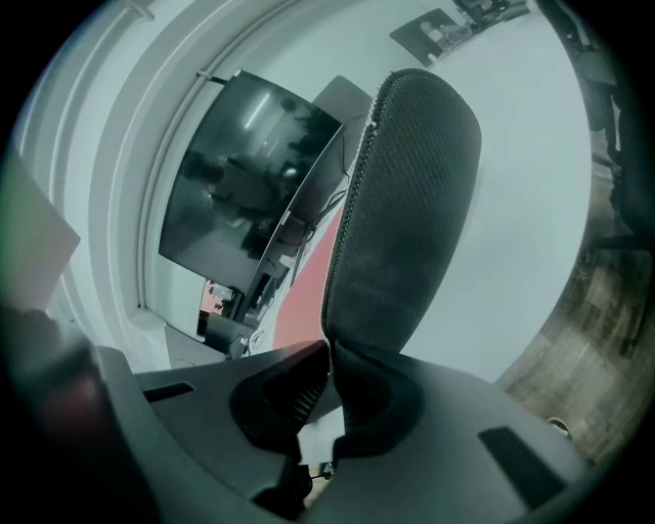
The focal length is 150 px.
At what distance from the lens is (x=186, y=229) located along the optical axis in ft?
1.217

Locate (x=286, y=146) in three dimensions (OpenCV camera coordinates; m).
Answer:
(-0.117, -0.312, 0.346)

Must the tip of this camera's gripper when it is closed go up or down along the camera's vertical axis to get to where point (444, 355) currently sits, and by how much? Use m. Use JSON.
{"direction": "down", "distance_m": 0.024}

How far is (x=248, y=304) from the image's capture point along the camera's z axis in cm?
109.7

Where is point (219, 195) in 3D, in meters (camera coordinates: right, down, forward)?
(-0.308, -0.192, 0.360)

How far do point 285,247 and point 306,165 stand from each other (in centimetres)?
30.7

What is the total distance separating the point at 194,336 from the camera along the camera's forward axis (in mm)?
1055

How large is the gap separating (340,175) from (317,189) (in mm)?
100

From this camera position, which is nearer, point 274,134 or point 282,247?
point 274,134

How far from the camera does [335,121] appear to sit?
1.106ft

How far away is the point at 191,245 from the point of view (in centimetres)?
39.3

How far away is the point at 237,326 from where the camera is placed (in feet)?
2.352

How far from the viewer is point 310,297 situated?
28.4 centimetres

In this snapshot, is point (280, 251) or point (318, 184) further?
point (280, 251)

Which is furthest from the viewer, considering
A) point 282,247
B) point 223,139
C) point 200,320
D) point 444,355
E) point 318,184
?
point 200,320

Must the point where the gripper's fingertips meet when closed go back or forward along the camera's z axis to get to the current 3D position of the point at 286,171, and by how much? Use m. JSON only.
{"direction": "forward", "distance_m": 0.267}

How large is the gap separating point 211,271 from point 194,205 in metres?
0.216

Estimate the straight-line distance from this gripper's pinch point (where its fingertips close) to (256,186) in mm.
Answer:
423

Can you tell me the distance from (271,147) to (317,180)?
0.191 m

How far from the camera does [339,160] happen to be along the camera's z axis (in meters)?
0.482

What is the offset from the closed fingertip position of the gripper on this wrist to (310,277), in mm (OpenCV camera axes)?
(-36, -24, 232)

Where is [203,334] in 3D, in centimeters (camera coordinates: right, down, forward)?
(-115.3, 62.8, 111.2)

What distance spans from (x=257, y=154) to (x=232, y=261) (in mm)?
323

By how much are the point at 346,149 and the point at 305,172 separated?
21.3 centimetres

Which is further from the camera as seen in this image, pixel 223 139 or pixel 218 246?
pixel 218 246

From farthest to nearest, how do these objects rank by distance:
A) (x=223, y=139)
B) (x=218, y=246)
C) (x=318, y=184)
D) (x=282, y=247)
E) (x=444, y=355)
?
(x=282, y=247) > (x=318, y=184) > (x=218, y=246) > (x=223, y=139) > (x=444, y=355)

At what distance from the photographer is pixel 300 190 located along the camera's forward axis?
15.86 inches
